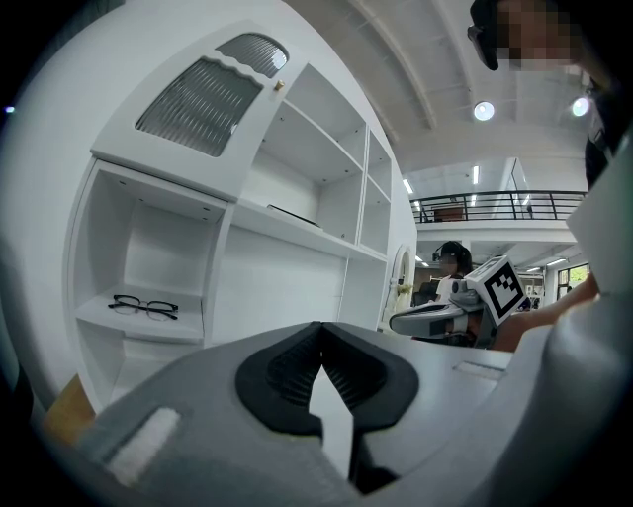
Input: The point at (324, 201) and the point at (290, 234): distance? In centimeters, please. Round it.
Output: 32 cm
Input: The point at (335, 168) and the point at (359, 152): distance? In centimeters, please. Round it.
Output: 15 cm
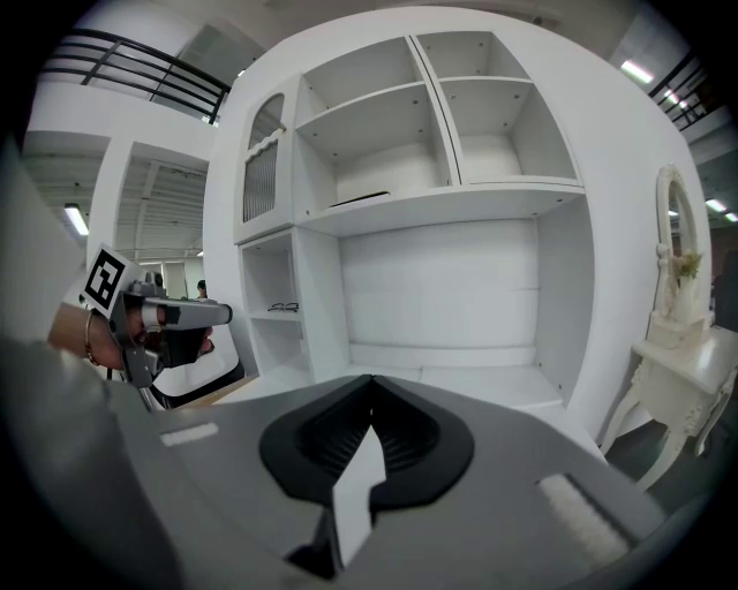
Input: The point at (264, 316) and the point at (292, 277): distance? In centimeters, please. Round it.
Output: 28 cm
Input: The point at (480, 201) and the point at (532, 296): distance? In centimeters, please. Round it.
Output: 38 cm
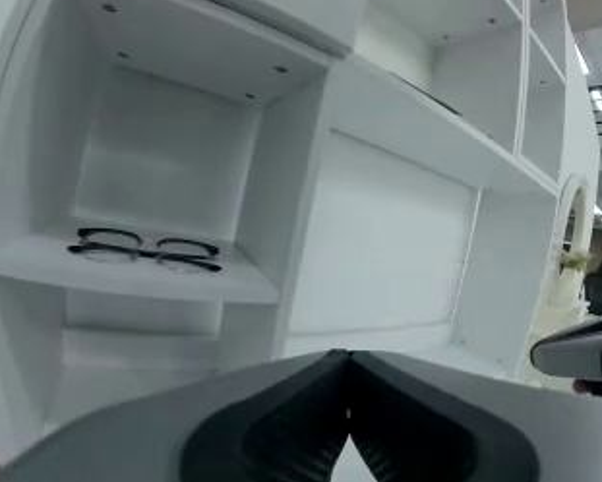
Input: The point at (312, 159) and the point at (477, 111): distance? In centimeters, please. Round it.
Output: 47 cm
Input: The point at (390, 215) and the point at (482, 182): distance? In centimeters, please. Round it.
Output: 29 cm
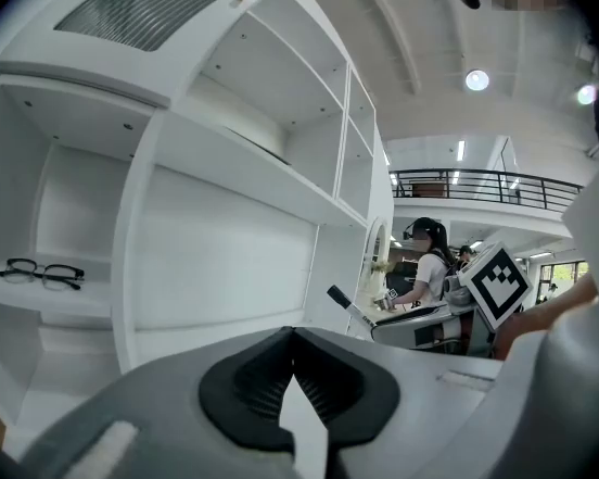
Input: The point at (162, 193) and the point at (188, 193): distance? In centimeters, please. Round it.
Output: 7 cm
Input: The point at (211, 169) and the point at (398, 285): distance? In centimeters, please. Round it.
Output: 268 cm
